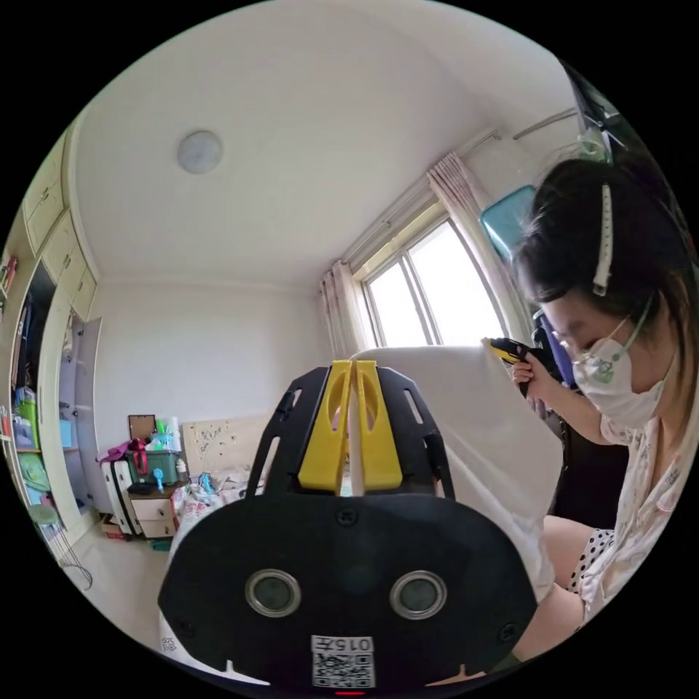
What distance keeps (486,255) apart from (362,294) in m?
2.754

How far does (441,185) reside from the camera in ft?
7.327

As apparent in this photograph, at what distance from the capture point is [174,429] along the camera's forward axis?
8.232ft

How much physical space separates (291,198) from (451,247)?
271.9 cm

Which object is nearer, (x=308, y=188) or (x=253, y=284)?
(x=308, y=188)

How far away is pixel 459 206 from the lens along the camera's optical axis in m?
2.084

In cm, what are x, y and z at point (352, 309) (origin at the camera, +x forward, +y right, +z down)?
(395.4, -1.9, -91.3)

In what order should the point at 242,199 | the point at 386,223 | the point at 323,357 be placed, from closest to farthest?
the point at 242,199, the point at 386,223, the point at 323,357

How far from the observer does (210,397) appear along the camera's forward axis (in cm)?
315.3

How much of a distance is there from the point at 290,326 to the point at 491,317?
3.903 meters

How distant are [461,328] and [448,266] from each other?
1.059 metres

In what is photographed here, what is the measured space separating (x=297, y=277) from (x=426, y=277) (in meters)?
2.920

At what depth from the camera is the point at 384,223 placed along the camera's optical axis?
11.014ft

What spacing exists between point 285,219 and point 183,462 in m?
4.411

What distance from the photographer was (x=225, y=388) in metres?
3.360

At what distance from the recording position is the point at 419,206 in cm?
286.5

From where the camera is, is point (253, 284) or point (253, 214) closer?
point (253, 214)

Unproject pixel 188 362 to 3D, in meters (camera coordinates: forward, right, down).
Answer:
(3.080, -3.042, 0.102)

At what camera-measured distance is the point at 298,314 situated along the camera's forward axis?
4649 mm

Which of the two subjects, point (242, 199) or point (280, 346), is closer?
point (242, 199)

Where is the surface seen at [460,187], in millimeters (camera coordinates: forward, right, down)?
(2024, 1477, -2335)

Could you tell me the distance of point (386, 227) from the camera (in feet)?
11.190

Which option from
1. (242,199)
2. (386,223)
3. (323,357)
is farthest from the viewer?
(323,357)
